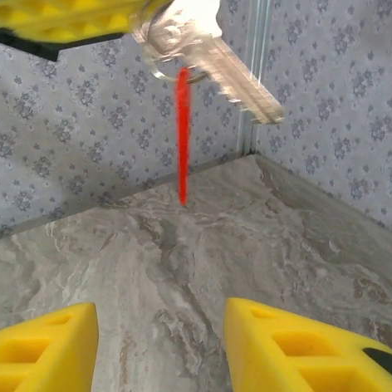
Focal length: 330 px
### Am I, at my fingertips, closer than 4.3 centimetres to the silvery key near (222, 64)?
No

